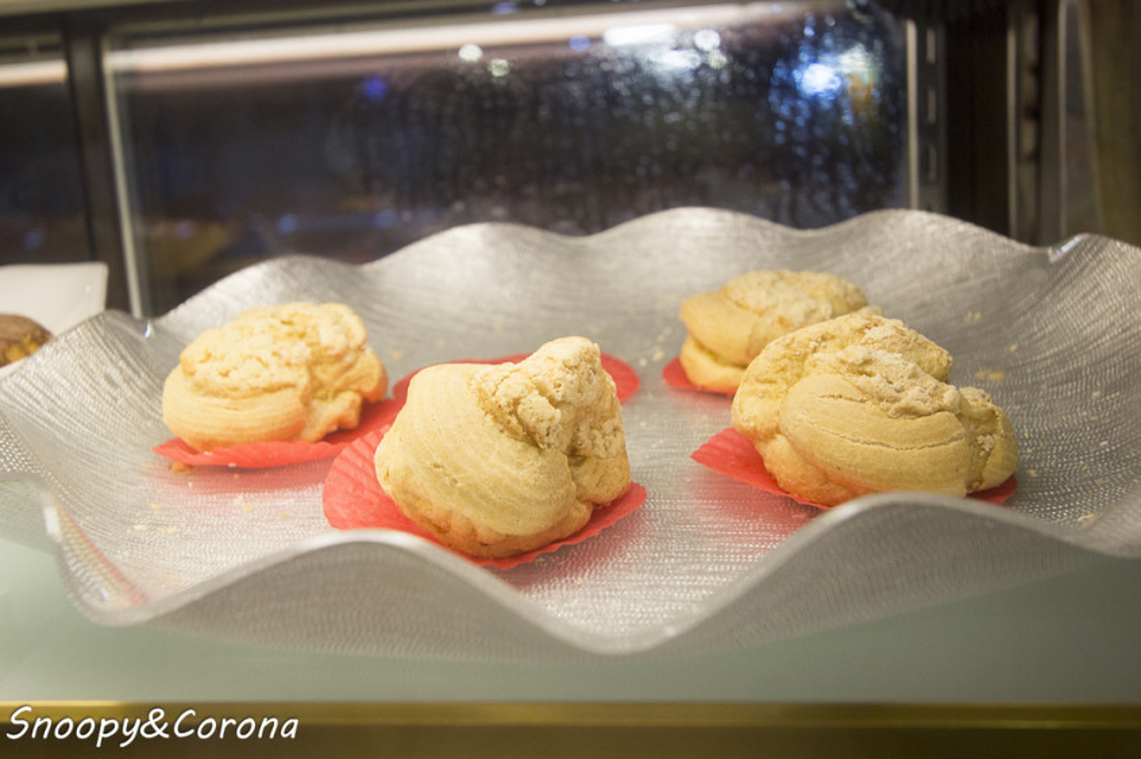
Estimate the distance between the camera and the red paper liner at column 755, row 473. The red paper liner at column 755, row 473 sits 15.6 in from the camera.
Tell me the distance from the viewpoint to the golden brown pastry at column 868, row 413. From where the picture was taken, the golden brown pastry at column 868, row 413 is about 14.2 in away.
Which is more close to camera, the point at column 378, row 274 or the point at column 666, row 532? Measured from the camera, the closer of the point at column 378, row 274 and the point at column 666, row 532 is the point at column 666, row 532.
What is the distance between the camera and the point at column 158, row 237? The distance between the lens and the point at column 158, row 237 is 21.5 in.
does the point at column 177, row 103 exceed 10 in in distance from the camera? yes
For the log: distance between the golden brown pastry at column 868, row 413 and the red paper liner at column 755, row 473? Taking depth into account, the golden brown pastry at column 868, row 413 and the red paper liner at column 755, row 473 are 1.9 in apart.
